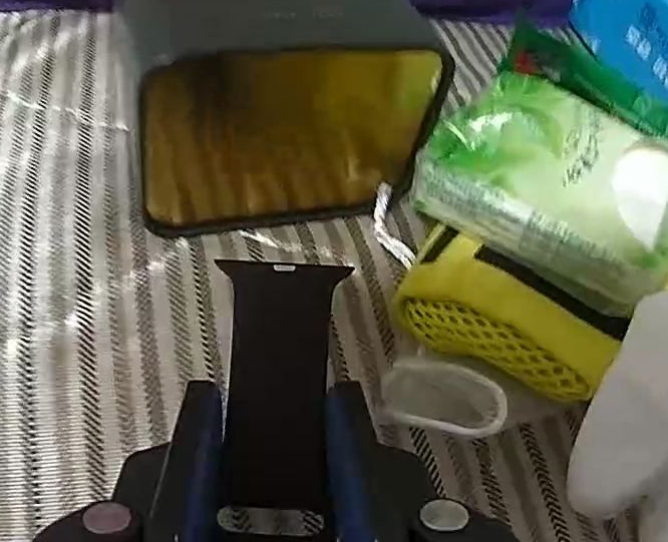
Query: Checking: how far is the spot at pixel (x=211, y=290) from my camera right now?
Result: About 16.6 centimetres
Query: Checking: how far is the spot at pixel (x=296, y=442) from my camera right now?
Result: About 11.0 centimetres
Query: Checking: how far is the spot at pixel (x=104, y=418) from my camera right now?
Result: About 13.9 centimetres
Query: Checking: how far is the spot at pixel (x=115, y=290) from my camera right now?
Result: About 15.9 centimetres
Query: Checking: how far is the spot at pixel (x=133, y=518) from my camera right now?
Result: About 7.4 centimetres
